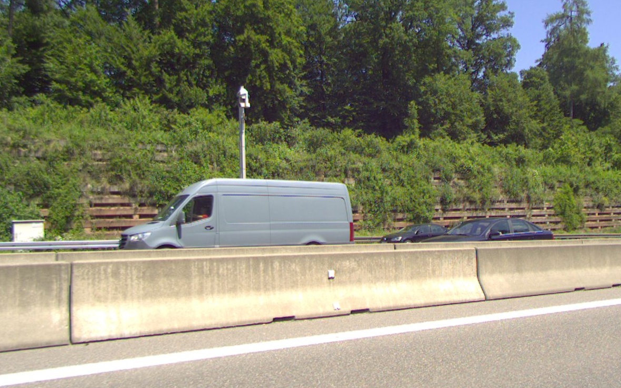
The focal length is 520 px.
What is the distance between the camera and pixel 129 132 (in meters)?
28.9

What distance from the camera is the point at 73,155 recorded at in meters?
27.5

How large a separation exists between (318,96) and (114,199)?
120ft

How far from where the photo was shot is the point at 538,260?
9185 mm

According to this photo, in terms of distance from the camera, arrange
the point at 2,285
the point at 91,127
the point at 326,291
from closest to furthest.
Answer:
1. the point at 2,285
2. the point at 326,291
3. the point at 91,127

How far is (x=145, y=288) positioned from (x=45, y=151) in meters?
23.9

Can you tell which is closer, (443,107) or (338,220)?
(338,220)

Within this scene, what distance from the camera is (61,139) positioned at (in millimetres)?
27265

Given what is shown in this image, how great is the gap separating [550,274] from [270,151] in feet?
82.1

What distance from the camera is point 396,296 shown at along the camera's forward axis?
747 centimetres

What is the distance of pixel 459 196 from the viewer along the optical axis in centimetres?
3963

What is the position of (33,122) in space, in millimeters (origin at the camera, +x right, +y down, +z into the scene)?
(-14102, -3512, 26949)

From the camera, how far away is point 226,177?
30669 mm

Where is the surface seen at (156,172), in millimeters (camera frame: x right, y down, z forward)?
(-8395, -1134, 28598)

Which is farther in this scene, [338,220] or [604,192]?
[604,192]

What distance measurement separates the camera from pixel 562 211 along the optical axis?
147 ft

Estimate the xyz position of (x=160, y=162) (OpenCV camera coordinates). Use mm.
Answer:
(-8366, -1709, 29378)

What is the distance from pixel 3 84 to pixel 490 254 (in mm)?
45355

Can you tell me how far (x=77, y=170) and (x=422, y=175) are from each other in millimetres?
23319

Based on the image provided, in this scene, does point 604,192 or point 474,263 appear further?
point 604,192

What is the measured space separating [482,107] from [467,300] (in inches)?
2737

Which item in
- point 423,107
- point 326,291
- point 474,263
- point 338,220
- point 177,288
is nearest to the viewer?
point 177,288

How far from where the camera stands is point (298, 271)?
6870mm
